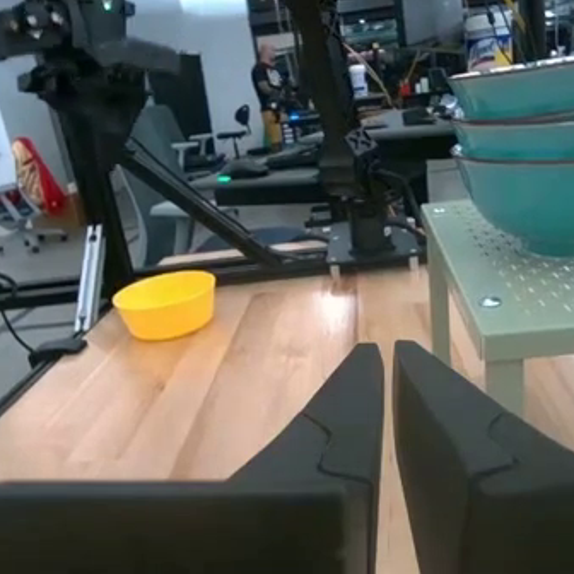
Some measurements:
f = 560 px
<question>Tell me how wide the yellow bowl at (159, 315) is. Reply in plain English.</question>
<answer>Edge to edge, the yellow bowl at (159, 315) spans 10.5 centimeters.</answer>
